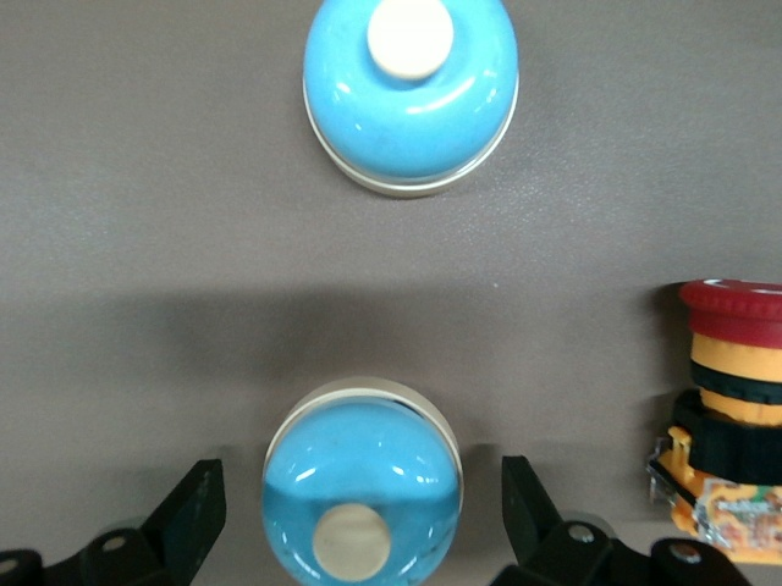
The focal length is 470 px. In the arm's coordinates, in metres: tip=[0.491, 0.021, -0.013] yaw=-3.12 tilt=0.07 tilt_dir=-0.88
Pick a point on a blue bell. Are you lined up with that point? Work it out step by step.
Blue bell: pixel (363, 488)
Going straight down, the gripper lands at: (362, 466)
Gap right in the picture ≈ 0.004 m
Gap up in the picture ≈ 0.012 m, after correcting for the viewing angle (in raw pixels, the point is below the landing spot)
Picture right, in the arm's axes = (cos(yaw), sin(yaw)) = (cos(-3.12), sin(-3.12)) = (-1.000, -0.022)
Picture up, in the arm's axes = (-sin(yaw), cos(yaw)) = (0.022, -1.000)
Move = gap right × picture right + gap up × picture up = 0.004 × (-1.000, -0.022) + 0.012 × (0.022, -1.000) = (-0.004, -0.012) m
New position = tip + move = (0.491, 0.021) + (-0.004, -0.012) = (0.487, 0.009) m
Length of the move = √((-0.004)² + (-0.012)²) = 0.013 m
Lined up (within 0.02 m)? 0.013 < 0.02, so yes
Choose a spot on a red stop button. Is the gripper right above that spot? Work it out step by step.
Red stop button: pixel (733, 403)
Going straight down, the gripper lands at: (362, 466)
Gap right in the picture ≈ 0.106 m
Gap up in the picture ≈ 0.030 m
Picture right, in the arm's axes = (cos(yaw), sin(yaw)) = (cos(-3.12), sin(-3.12)) = (-1.000, -0.022)
Picture up, in the arm's axes = (-sin(yaw), cos(yaw)) = (0.022, -1.000)
Move = gap right × picture right + gap up × picture up = 0.106 × (-1.000, -0.022) + 0.030 × (0.022, -1.000) = (-0.105, -0.032) m
New position = tip + move = (0.491, 0.021) + (-0.105, -0.032) = (0.386, -0.011) m
Length of the move = √((-0.105)² + (-0.032)²) = 0.110 m
Lined up (within 0.02 m)? 0.110 ≥ 0.02, so no
